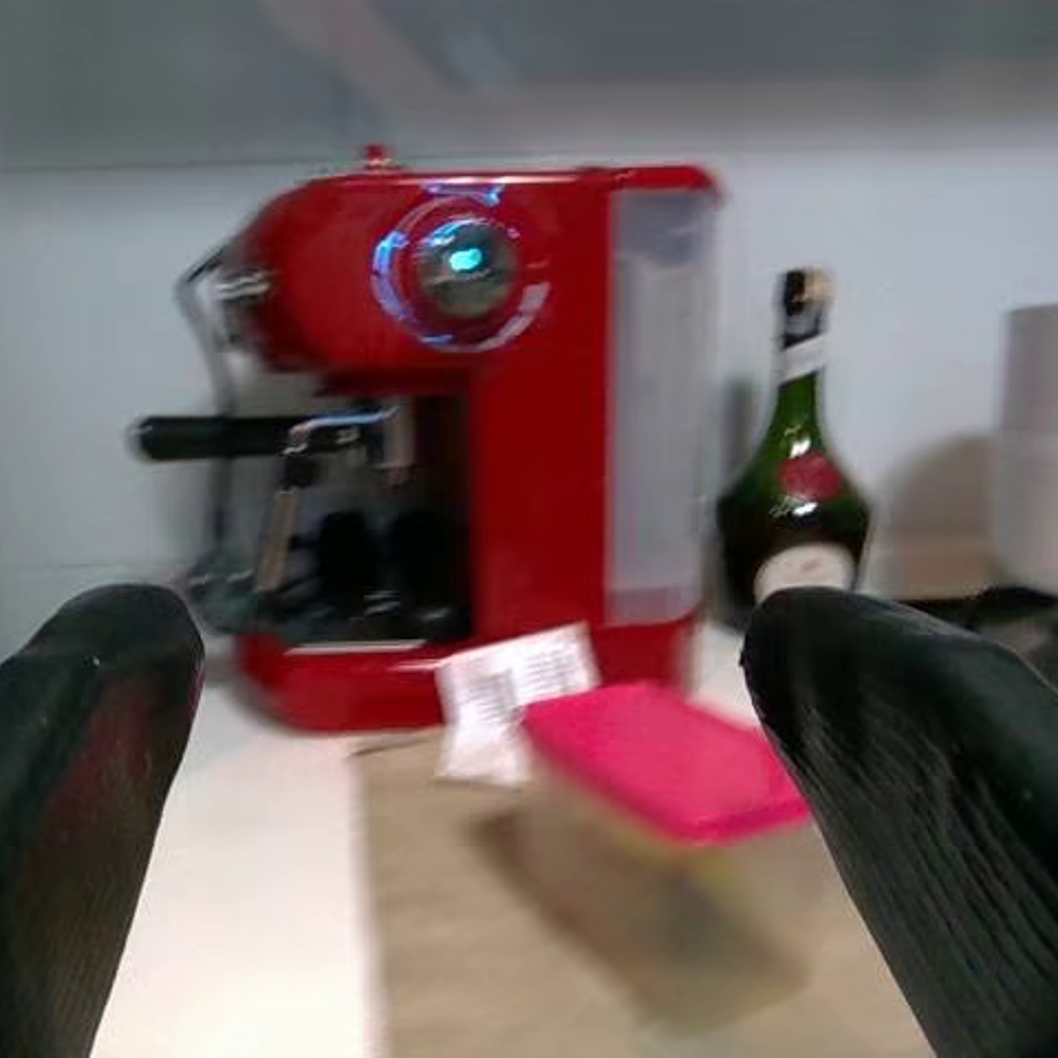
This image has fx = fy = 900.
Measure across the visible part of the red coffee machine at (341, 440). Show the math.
Real size ≈ 31.4 cm
Opposite edges: (135, 432), (699, 454)
Size in pixels = √((699 - 135)² + (454 - 432)²) = 564 px
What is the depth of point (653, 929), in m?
0.273
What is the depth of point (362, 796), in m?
0.397
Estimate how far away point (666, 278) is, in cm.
44.1
